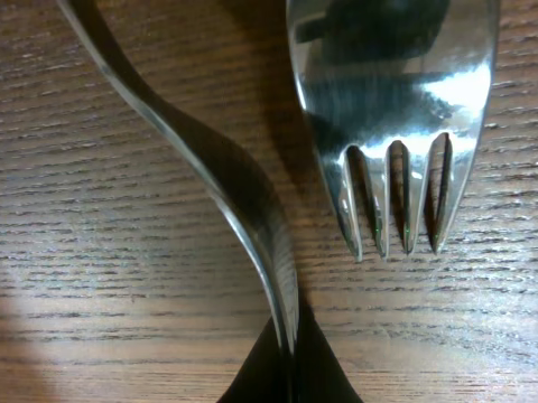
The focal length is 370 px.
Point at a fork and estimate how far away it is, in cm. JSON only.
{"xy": [395, 56], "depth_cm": 5.1}
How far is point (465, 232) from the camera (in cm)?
7.6
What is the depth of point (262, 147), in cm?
7.4
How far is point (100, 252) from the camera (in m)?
0.092
